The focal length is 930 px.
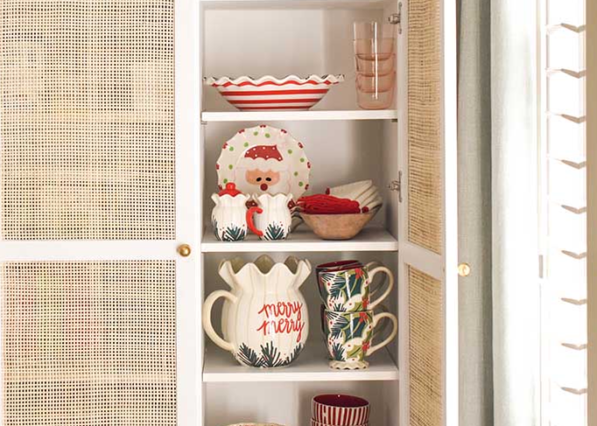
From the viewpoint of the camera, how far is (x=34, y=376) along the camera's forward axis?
206 centimetres

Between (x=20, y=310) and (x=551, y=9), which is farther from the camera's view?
(x=20, y=310)

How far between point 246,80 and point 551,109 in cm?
71

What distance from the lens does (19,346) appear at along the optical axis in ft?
6.76

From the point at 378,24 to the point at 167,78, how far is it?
510 millimetres

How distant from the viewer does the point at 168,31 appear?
6.58 ft

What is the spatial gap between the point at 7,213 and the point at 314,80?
0.75 metres

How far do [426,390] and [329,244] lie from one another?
0.39 meters

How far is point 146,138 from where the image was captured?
2.02 m

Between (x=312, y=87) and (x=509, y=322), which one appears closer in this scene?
(x=509, y=322)

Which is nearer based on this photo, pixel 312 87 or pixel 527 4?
pixel 527 4

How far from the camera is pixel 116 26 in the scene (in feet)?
6.56

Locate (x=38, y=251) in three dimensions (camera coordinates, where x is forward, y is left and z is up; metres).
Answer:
(2.04, 0.57, -0.08)

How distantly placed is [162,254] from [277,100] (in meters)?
0.45

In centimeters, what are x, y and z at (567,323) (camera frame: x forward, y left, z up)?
(170, -49, -20)

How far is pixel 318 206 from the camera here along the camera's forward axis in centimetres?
216

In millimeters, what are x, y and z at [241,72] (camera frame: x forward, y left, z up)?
(2408, 149, 365)

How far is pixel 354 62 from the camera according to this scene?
2209 millimetres

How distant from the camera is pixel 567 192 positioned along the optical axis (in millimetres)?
1718

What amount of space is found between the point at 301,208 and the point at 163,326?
16.5 inches

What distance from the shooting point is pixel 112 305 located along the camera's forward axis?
2.05 metres
